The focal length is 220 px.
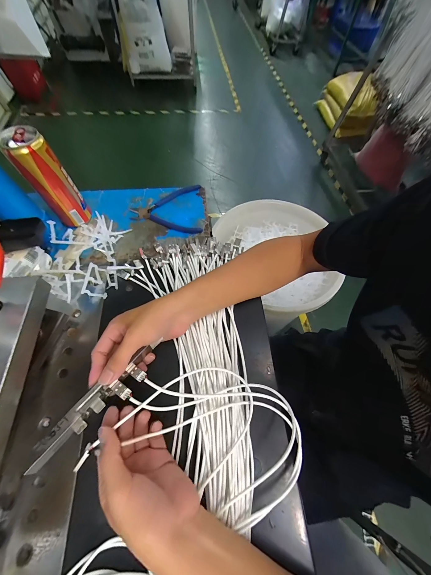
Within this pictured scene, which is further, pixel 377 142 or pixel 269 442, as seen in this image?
pixel 377 142

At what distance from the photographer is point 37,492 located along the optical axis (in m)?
0.245

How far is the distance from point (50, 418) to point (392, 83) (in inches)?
77.48

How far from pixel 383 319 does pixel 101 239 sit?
0.461 meters

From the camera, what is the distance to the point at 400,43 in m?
1.184

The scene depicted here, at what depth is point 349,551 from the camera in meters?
0.514

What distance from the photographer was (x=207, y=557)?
0.166 m

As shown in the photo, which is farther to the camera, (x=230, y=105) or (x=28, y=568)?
(x=230, y=105)

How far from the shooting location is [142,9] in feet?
6.217

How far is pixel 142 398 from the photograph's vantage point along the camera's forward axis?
248 mm

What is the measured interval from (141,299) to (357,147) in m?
2.331

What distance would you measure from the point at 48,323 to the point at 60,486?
0.657 feet

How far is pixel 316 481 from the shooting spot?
0.380m

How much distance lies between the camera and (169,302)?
0.267 m

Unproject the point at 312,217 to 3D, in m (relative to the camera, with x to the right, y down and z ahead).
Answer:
(0.403, -0.287, 0.891)

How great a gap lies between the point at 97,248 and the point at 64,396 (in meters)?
0.240

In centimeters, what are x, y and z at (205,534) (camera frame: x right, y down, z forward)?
(-0.8, 21.7, 17.9)

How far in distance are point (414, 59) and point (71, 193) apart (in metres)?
1.712

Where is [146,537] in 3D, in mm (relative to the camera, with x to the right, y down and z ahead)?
(-55, 199, 163)

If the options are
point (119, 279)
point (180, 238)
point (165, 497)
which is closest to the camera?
point (165, 497)

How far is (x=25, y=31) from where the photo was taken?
0.970ft

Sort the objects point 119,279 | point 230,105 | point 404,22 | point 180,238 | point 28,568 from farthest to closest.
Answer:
point 230,105
point 404,22
point 180,238
point 119,279
point 28,568
